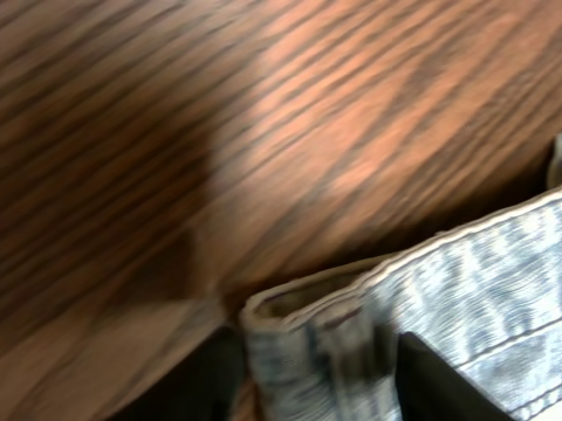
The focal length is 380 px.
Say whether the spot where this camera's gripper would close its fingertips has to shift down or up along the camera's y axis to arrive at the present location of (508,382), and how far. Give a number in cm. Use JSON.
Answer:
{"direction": "down", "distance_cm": 2.0}

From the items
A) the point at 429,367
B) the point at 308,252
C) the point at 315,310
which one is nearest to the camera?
the point at 429,367

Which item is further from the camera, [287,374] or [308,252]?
[308,252]

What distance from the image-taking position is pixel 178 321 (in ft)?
0.363

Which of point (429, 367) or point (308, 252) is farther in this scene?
point (308, 252)

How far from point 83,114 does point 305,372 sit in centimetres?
8.0

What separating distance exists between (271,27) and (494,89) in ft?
0.240

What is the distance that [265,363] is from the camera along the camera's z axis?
3.72 inches

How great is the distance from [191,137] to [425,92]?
6.8 cm

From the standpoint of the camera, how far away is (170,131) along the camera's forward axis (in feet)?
0.312

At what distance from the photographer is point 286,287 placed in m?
0.112

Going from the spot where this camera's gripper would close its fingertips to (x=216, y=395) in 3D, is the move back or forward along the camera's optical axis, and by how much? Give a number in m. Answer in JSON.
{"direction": "back", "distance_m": 0.018}

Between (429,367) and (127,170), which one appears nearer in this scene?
(429,367)

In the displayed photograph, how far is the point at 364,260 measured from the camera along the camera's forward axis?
119 mm

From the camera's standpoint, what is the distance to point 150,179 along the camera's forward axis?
0.097m

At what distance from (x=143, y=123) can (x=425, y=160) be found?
3.18 inches

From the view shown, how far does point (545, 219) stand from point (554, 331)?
0.038 m

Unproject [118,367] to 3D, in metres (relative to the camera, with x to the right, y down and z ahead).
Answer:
(-0.045, 0.044, 0.111)

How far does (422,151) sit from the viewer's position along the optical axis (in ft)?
0.374

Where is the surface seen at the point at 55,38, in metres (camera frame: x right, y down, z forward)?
(-0.047, -0.036, 0.084)

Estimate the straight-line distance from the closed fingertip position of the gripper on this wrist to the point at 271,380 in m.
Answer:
0.014

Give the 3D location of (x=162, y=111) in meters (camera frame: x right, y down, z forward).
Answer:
(-0.028, -0.024, 0.093)

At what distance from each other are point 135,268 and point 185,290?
0.015m

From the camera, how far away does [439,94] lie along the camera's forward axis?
0.110 m

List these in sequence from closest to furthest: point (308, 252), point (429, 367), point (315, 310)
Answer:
1. point (429, 367)
2. point (315, 310)
3. point (308, 252)

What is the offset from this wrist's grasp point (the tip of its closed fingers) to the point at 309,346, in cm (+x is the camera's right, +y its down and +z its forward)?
(-0.2, -0.1, -0.3)

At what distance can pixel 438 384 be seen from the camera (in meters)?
0.064
